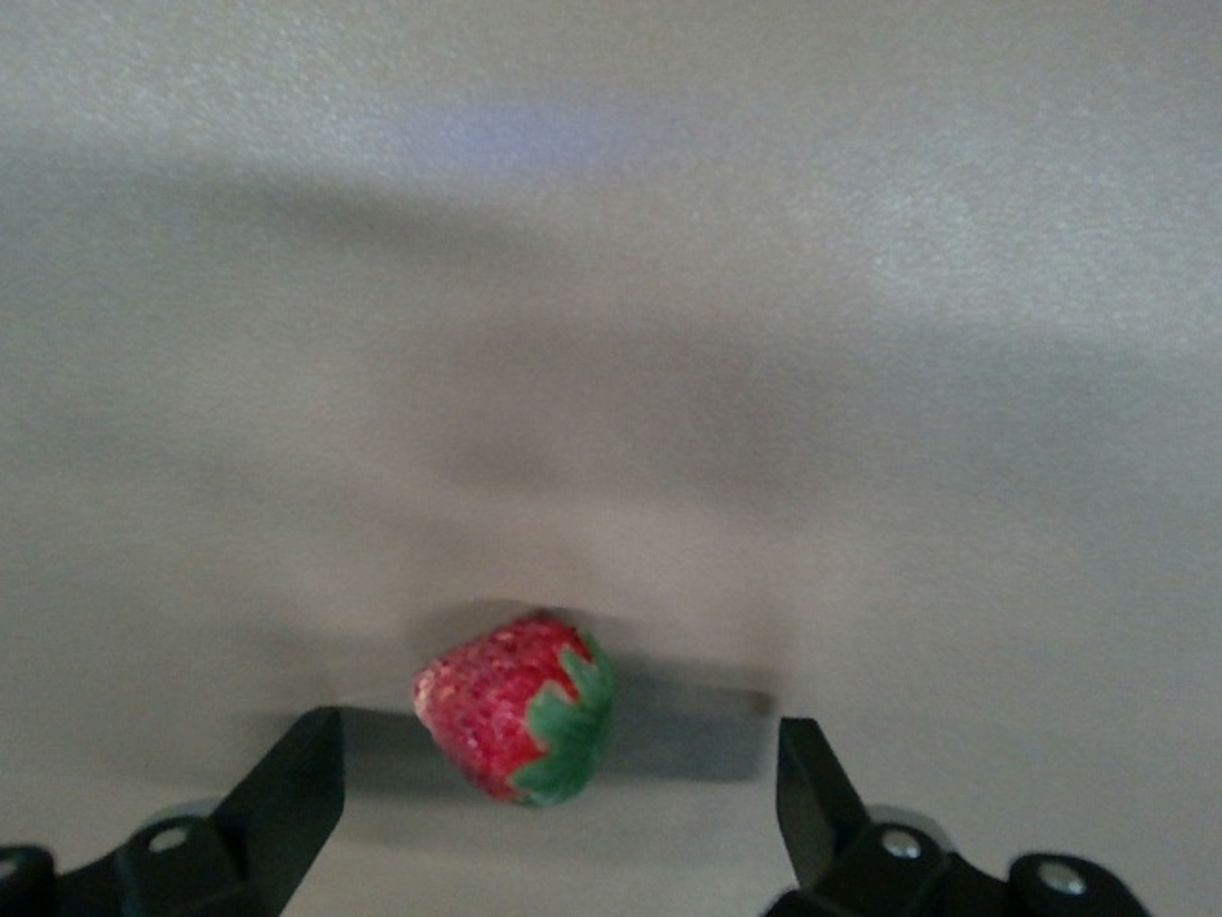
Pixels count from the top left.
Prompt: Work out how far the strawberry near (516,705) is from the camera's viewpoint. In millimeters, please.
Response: 123

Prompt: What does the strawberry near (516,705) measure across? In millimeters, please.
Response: 31

